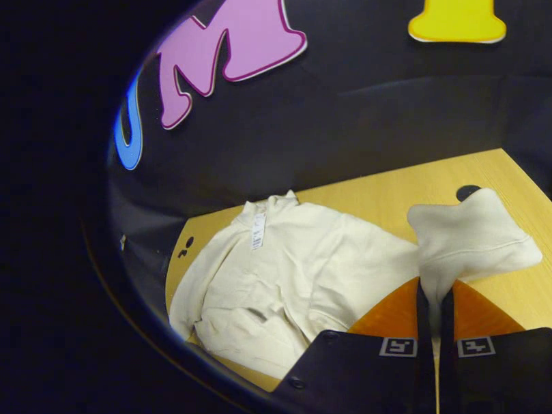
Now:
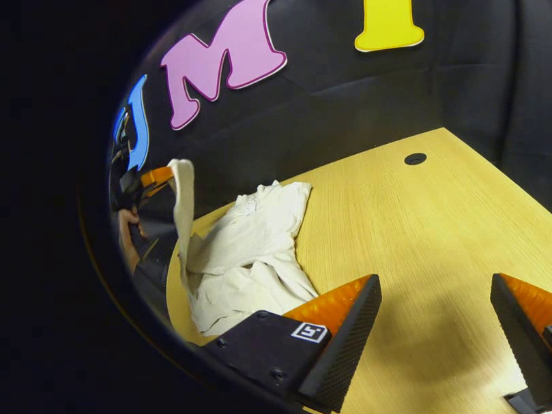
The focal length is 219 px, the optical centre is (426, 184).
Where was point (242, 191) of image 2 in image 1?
[251, 198]
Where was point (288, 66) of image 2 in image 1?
[308, 52]
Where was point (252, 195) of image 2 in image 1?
[262, 205]
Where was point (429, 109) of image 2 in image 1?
[490, 125]
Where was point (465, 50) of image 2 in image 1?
[547, 59]
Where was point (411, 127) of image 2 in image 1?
[463, 145]
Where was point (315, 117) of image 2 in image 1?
[344, 124]
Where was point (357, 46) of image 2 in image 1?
[411, 32]
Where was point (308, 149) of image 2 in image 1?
[332, 161]
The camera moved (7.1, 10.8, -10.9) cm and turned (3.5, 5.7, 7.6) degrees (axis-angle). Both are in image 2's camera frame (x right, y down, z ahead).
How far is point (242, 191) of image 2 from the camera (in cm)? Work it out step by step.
In image 1: (251, 198)
Lens distortion: too large to triangulate
Depth ~ 51.2 cm
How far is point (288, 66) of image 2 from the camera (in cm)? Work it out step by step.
In image 1: (308, 52)
Lens distortion: too large to triangulate
Depth ~ 34.1 cm
